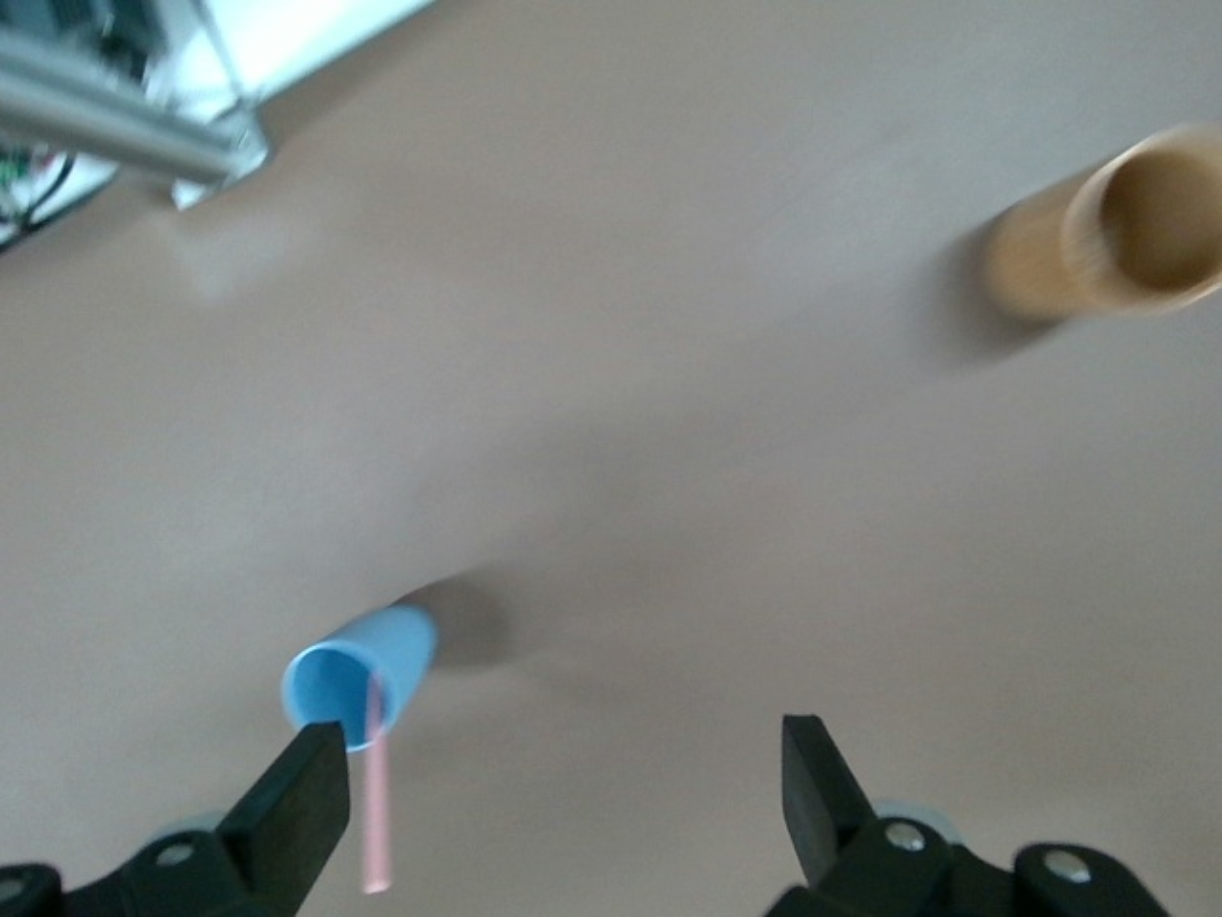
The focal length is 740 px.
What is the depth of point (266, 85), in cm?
52.8
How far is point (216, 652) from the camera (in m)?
0.632
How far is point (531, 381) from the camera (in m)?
0.544
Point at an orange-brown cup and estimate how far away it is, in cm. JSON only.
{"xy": [1117, 241], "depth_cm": 44.1}
